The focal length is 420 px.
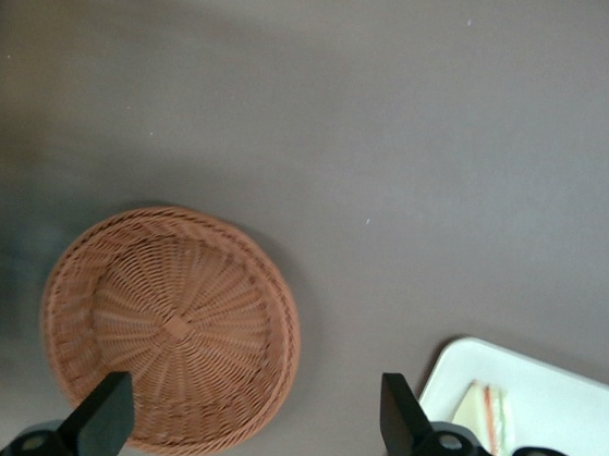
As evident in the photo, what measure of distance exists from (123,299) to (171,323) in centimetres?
6.4

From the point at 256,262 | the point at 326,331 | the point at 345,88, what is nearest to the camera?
the point at 256,262

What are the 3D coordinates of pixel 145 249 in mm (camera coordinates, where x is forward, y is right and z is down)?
(487, -186, 25)

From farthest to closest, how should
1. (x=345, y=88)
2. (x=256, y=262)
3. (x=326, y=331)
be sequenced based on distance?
(x=326, y=331) > (x=345, y=88) > (x=256, y=262)

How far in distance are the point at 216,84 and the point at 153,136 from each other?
0.307 feet

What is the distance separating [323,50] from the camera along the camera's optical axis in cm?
46.3

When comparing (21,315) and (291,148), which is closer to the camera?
(291,148)

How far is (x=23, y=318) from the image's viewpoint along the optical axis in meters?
0.518

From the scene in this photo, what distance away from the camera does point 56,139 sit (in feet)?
1.588

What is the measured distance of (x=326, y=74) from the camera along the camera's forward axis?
1.528ft

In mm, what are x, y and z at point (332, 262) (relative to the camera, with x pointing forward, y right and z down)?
(496, 33, 41)

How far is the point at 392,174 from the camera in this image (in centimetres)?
47.9

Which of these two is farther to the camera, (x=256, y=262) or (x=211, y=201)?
(x=211, y=201)

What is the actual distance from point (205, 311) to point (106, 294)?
12.3 cm

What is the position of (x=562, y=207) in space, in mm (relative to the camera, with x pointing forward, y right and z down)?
(479, 288, -23)

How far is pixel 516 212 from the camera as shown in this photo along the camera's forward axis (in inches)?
18.96

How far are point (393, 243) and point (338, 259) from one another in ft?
0.218

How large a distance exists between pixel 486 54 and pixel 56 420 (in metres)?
0.686

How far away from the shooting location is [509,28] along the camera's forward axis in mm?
455

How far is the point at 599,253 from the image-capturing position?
0.485 meters

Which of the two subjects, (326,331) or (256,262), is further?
(326,331)

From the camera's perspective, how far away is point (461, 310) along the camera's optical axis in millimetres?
500

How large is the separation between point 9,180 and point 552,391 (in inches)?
27.56
